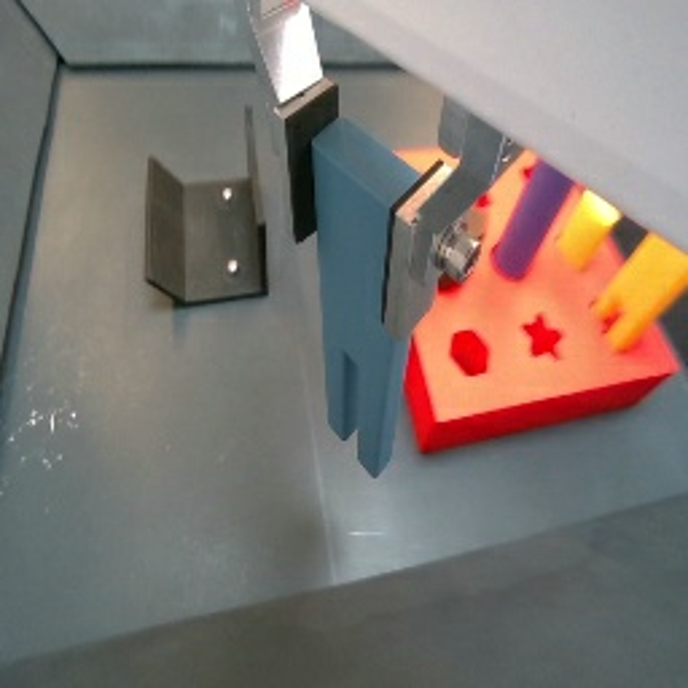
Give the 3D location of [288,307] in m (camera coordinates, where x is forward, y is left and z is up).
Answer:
(0.406, 0.046, 0.026)

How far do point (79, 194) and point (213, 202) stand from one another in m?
0.141

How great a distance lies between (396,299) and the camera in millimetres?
133

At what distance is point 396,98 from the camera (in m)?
0.563

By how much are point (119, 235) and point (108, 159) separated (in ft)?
0.293

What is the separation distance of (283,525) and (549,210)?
27.9cm

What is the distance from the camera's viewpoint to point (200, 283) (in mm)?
399

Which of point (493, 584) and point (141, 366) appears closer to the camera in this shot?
point (493, 584)

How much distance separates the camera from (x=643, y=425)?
393 millimetres

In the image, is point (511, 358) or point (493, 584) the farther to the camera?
point (511, 358)

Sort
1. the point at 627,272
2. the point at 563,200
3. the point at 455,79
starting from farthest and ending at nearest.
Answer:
the point at 627,272, the point at 563,200, the point at 455,79

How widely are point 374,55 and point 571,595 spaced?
1.763 ft

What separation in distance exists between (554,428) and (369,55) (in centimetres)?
44.0

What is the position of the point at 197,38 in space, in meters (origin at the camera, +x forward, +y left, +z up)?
(0.536, 0.179, 0.295)

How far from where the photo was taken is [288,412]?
14.25 inches

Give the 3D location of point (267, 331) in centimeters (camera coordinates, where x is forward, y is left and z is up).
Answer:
(39.3, 6.4, 0.8)

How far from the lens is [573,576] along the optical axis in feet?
0.948

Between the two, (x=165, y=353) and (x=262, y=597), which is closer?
(x=262, y=597)

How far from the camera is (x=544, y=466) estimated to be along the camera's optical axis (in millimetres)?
365

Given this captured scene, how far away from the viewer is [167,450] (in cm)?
33.7

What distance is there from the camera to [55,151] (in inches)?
18.06

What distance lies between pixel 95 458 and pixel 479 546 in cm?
30.8

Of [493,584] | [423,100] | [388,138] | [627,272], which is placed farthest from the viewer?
[423,100]
